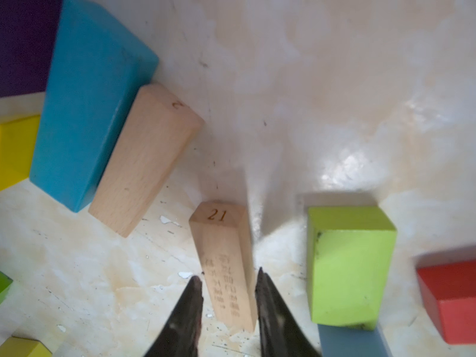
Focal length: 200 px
- If I rotate the picture 270 degrees clockwise, is the gripper above or below the teal block near (103, 63)?
= above
- Hooking the teal block near (103, 63) and towing it leftward across the picture would take it which way, toward the centre or away from the centre?
= away from the centre
- Cutting away the image from the top down, is the teal block near (103, 63) gone before the plain tan block near (163, 124)?
= yes
